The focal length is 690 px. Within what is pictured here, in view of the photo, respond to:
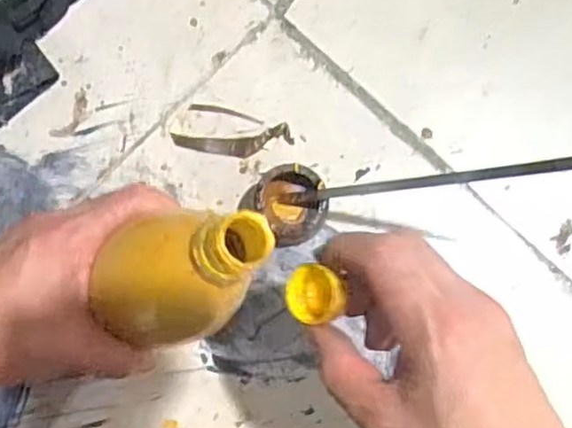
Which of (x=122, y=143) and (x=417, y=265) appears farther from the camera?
(x=122, y=143)

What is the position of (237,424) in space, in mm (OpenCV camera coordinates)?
(-38, 165, 537)

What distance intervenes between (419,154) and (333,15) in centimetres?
13.7

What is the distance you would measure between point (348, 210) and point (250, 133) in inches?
4.02

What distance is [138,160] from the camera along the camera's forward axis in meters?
0.56

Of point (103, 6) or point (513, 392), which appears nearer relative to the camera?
point (513, 392)

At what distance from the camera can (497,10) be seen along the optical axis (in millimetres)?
565

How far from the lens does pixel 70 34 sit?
1.890ft

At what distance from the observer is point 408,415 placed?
28.9cm

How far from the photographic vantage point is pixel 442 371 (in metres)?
0.28

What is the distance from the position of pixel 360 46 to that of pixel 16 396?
395 millimetres

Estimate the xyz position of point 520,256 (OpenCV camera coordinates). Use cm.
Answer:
(18.9, 3.4, 55.0)

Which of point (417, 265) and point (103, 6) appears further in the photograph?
point (103, 6)

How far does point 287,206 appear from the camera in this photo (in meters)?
0.54

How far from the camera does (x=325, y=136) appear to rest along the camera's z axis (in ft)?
1.85

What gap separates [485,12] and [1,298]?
43.3 centimetres

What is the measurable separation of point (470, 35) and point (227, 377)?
1.119 ft

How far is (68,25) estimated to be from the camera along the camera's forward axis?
578 mm

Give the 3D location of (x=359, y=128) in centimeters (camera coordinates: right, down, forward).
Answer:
(6.1, -7.1, 56.2)

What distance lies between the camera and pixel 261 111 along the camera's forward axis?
56.5cm

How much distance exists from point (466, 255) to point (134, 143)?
11.39 inches
